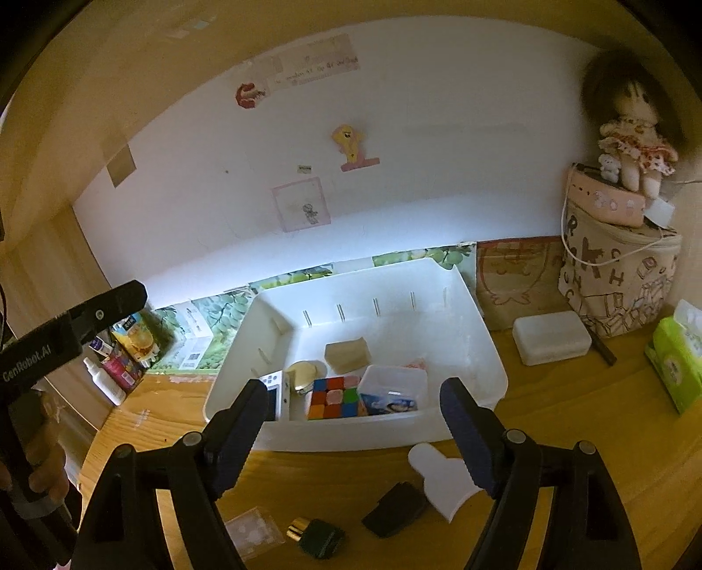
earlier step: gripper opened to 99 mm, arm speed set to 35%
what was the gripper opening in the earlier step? The gripper was opened to 99 mm.
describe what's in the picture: A gripper's black jaws face a white plastic bin holding a puzzle cube and other small items on a wooden table, with more items scattered around it and a doll on top of a storage basket at the right.
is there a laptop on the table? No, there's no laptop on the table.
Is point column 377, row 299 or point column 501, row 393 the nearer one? Point column 501, row 393
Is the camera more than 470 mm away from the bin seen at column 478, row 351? No
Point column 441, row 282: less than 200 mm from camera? No
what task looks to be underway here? Tidying small items into a bin
